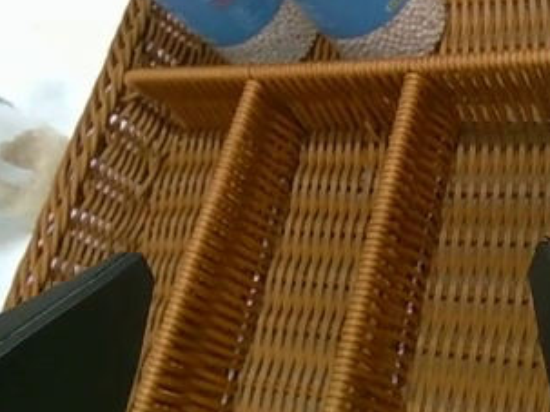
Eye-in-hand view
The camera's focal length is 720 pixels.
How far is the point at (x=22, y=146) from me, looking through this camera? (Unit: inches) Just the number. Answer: 17.0
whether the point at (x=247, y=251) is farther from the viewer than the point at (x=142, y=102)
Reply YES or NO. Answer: NO.
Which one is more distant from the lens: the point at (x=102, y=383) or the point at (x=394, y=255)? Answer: point at (x=394, y=255)
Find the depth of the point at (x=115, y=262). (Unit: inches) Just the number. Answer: 5.4
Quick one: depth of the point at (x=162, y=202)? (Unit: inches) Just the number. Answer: 16.0
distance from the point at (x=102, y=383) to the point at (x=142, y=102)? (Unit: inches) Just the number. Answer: 11.5
